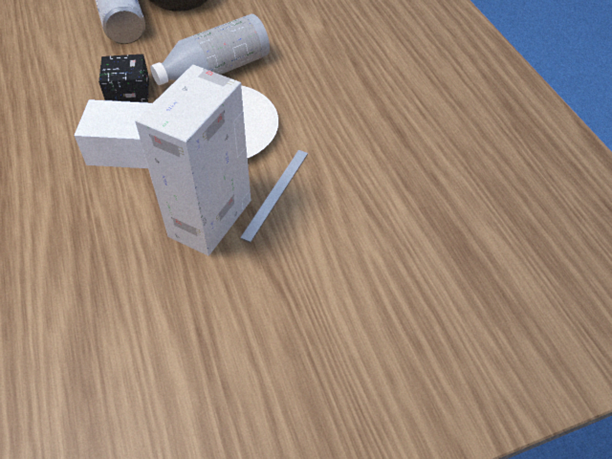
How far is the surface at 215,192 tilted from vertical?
approximately 0 degrees
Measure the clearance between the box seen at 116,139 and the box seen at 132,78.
approximately 2 in
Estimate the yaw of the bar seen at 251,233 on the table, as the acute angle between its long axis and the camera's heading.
approximately 23 degrees
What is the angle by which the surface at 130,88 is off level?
approximately 90 degrees
